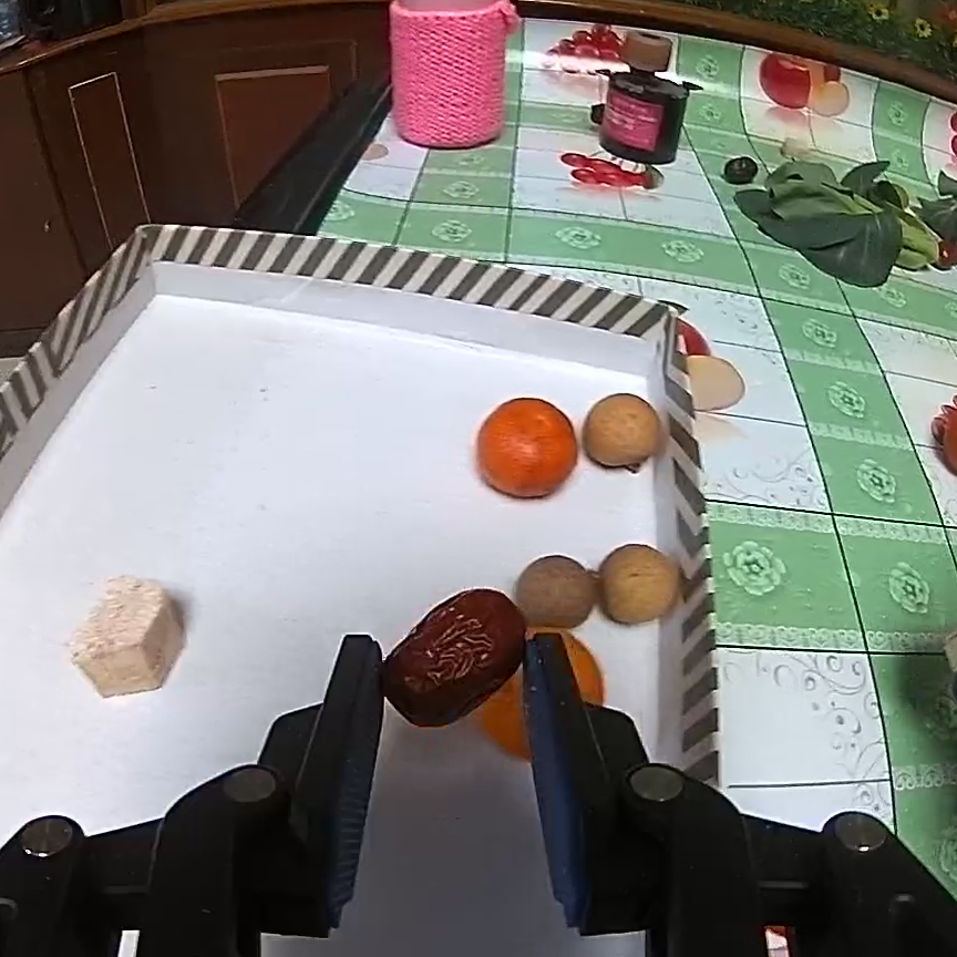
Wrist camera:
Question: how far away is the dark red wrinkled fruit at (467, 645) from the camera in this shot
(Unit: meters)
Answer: 0.116 m

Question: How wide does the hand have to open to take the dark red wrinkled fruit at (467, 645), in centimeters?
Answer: 1.8 cm

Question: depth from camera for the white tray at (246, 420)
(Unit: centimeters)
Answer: 24.0 cm

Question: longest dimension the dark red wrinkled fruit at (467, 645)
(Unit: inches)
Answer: 1.1 in

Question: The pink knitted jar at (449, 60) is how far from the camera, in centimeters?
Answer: 37.8 cm

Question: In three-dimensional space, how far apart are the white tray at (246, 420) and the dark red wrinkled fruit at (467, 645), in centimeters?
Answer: 15.4 cm

